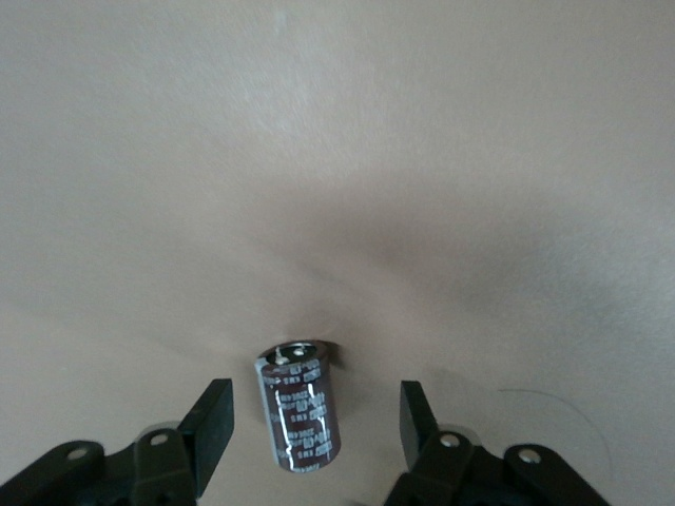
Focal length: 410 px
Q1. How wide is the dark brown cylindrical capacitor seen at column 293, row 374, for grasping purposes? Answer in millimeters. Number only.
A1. 28

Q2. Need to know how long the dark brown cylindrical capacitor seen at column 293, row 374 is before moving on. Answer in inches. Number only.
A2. 2.1

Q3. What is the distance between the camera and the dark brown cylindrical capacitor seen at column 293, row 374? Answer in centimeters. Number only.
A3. 16.0

